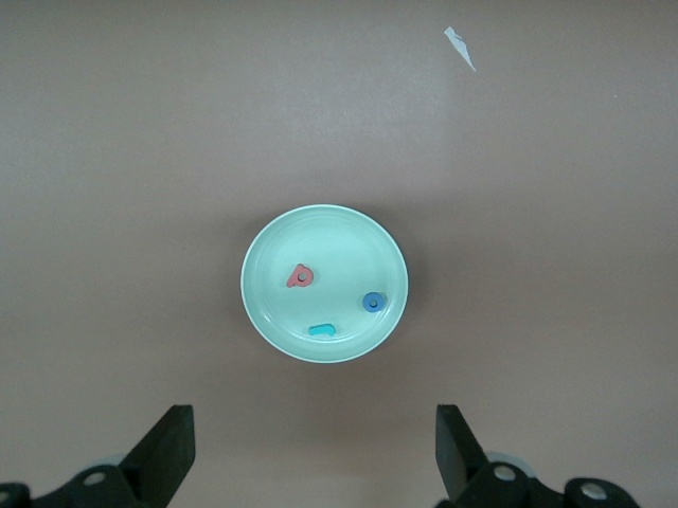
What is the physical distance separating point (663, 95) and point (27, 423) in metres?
0.907

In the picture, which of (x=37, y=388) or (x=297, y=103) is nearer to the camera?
(x=297, y=103)

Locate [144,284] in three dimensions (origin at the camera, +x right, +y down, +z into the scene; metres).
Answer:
(-0.250, 0.032, 0.517)

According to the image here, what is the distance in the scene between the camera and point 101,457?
580mm

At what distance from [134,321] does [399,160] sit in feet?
1.290

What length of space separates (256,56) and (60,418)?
0.547 meters

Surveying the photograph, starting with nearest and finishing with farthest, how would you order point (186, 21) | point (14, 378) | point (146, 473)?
point (146, 473) < point (186, 21) < point (14, 378)

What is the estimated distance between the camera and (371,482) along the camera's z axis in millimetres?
587

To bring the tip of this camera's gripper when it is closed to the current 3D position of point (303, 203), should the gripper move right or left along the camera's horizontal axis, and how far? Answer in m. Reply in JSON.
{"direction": "left", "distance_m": 0.036}

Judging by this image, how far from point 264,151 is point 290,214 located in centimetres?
8.0

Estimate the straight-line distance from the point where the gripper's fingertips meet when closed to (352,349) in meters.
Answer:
0.358

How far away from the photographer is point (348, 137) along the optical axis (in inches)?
18.63

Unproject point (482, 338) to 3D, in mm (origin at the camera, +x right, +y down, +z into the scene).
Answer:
(182, 103, 532)

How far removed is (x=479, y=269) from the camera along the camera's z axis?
510mm

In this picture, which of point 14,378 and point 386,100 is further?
point 14,378

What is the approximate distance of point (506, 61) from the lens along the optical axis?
45.2 centimetres

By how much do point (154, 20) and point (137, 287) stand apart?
0.311 metres

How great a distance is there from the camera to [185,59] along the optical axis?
17.88 inches

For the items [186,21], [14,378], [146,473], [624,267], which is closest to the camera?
[146,473]

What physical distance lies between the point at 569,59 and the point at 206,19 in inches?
15.86

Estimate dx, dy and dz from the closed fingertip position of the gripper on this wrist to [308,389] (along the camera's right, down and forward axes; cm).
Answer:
(-3.5, 11.5, 38.7)

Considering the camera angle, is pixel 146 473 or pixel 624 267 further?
pixel 624 267

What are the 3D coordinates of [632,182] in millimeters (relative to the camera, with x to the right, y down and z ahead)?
(345, -90, 482)

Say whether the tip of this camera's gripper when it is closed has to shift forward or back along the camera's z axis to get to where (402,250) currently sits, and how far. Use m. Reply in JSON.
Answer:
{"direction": "forward", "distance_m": 0.341}

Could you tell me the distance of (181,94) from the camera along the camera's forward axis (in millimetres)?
462

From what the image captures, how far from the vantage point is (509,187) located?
1.592ft

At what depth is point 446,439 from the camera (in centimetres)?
13.3
